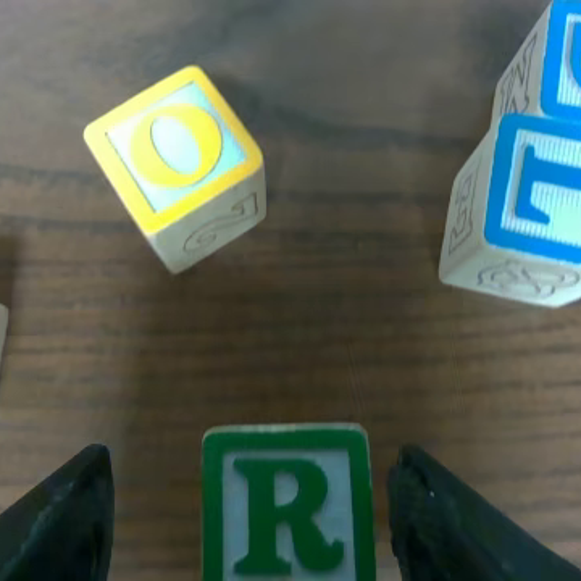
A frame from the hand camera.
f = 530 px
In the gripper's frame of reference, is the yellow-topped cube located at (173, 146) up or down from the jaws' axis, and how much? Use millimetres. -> Up: 51 mm
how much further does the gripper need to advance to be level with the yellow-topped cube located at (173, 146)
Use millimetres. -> 40 mm
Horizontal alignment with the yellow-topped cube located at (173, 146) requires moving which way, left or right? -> Left
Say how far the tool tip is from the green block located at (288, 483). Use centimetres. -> 0.9 cm
